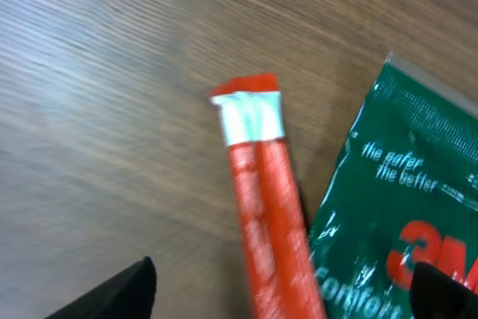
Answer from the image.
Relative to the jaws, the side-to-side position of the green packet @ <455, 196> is 85 mm right.
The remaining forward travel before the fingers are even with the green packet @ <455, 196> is 67 mm.
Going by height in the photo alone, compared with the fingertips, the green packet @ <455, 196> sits higher.
